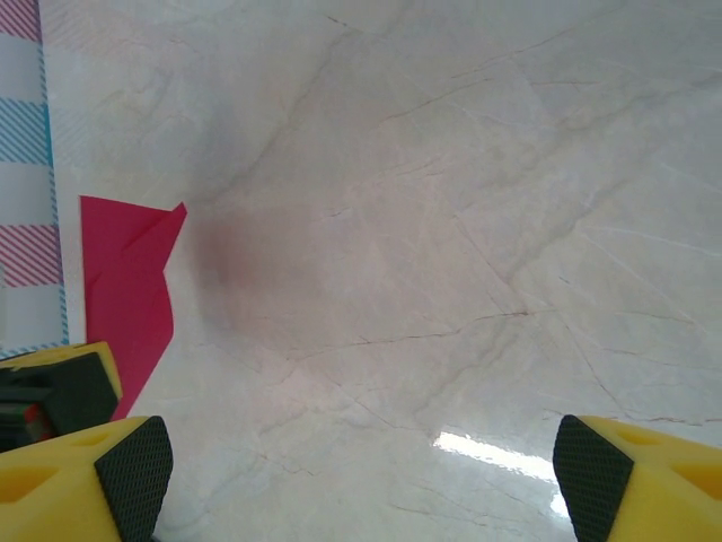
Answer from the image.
Query: Which is closer to the camera if you compare the spot at pixel (244, 52) and the spot at pixel (648, 107)?
A. the spot at pixel (244, 52)
B. the spot at pixel (648, 107)
Result: B
Query: If I'm looking through this camera, how far away is the spot at pixel (142, 112)?
A. 421 mm
B. 1567 mm
C. 812 mm
D. 218 mm
Result: A
Query: Is the spot at pixel (285, 472) or the spot at pixel (545, 321) the nearer one?
A. the spot at pixel (285, 472)
B. the spot at pixel (545, 321)
Result: B
Query: Tell me the distance from the viewpoint to the spot at pixel (332, 229).
A. 544 mm
B. 141 mm
C. 277 mm
Result: C
